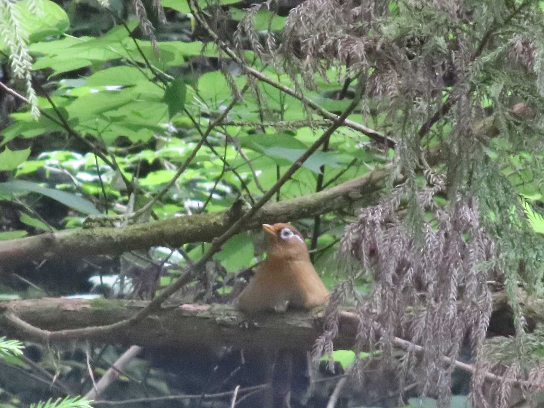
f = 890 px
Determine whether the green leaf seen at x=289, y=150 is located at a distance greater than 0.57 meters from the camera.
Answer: yes
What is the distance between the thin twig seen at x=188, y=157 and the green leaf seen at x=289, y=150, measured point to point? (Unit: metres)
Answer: 0.113 meters
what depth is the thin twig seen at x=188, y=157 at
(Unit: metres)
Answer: 0.876 meters
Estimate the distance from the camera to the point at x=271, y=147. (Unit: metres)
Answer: 0.832 meters
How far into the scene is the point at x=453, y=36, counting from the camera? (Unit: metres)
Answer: 0.618 meters
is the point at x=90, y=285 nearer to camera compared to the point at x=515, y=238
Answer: no
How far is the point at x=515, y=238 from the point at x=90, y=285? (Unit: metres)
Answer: 0.598 meters
